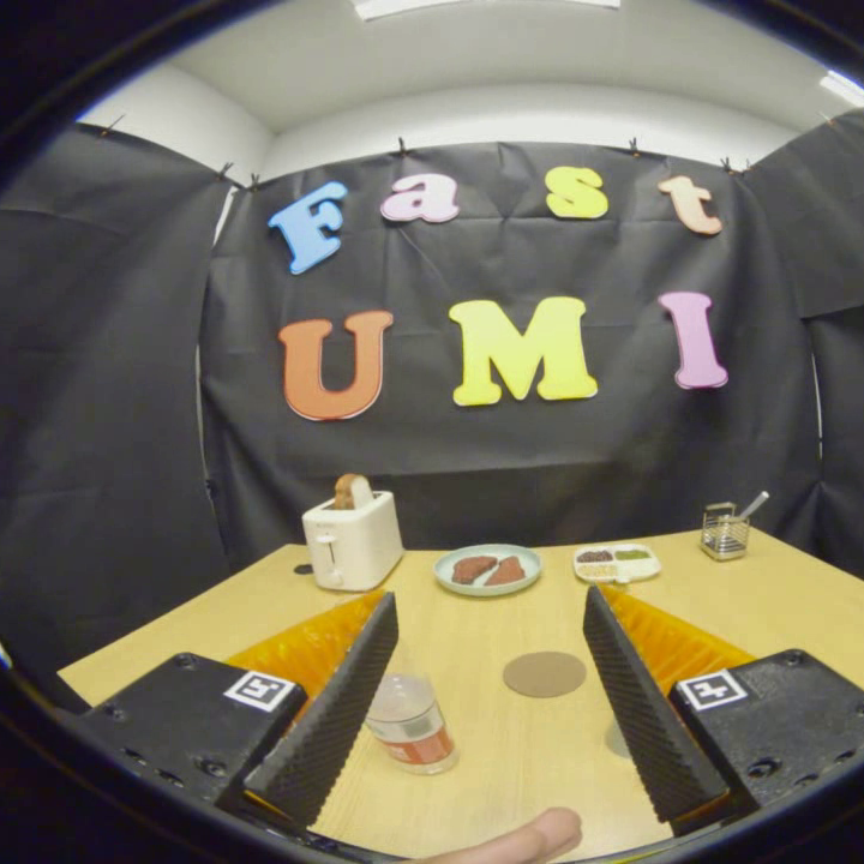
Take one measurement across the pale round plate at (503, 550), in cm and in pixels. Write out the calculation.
Real span ≈ 19.6 cm
Opposite edges: (433, 570), (541, 570)
Apparent span = 541 - 433 = 108 px
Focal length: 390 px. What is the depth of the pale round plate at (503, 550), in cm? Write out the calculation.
Depth = focal length × real span / apparent span = 390 × 19.6 / 108 = 70.8 cm
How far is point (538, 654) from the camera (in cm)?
41.4
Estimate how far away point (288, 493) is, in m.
0.909
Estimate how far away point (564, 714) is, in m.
0.295
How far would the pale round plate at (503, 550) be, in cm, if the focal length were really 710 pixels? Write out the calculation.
Depth = focal length × real span / apparent span = 710 × 19.6 / 108 = 128.9 cm
